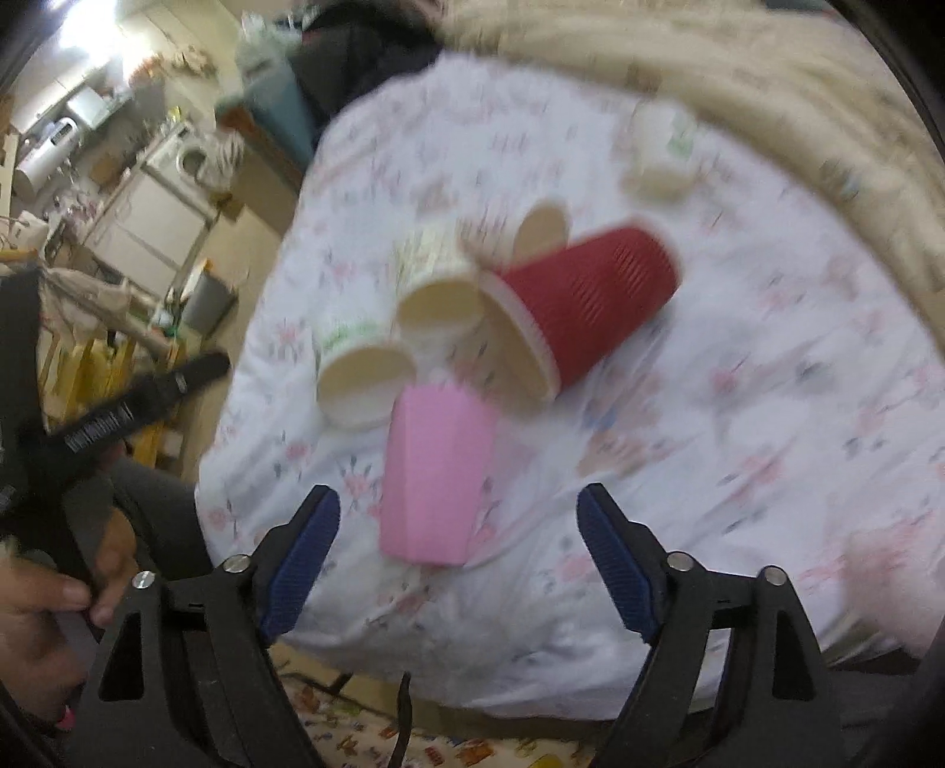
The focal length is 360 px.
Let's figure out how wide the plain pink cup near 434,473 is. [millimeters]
My estimate is 57 mm.
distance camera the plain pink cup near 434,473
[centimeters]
Its depth is about 18.9 cm.
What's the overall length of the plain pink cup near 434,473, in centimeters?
I'd say 10.0 cm.
